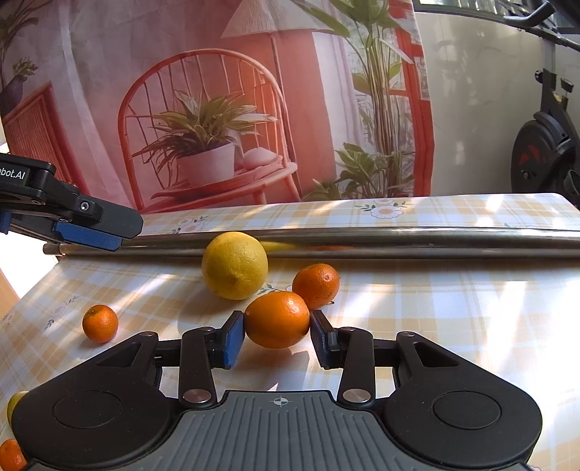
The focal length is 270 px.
### Would a 9 centimetres gap between the fingers be wide enough for the large lemon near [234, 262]?
(A) No
(B) Yes
(B)

### Relative to the large lemon, is the orange near [276, 319] farther from or closer to the camera?
(A) farther
(B) closer
(B)

